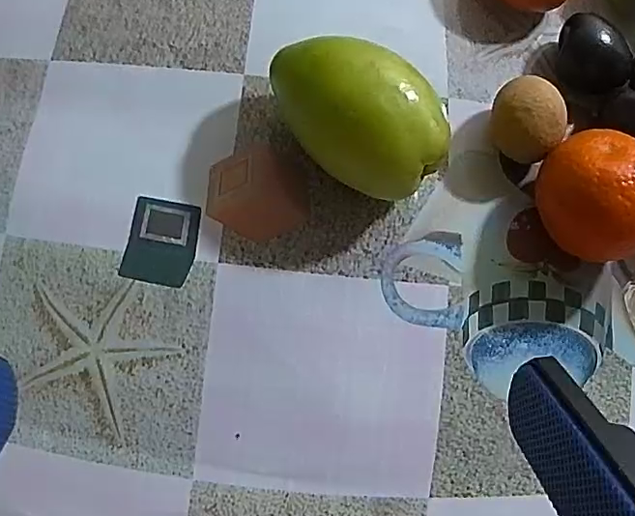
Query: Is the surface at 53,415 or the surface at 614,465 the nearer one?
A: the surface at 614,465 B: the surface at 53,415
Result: A
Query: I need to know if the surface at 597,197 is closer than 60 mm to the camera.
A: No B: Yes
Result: A
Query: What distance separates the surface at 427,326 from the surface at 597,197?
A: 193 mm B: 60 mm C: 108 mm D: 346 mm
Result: B
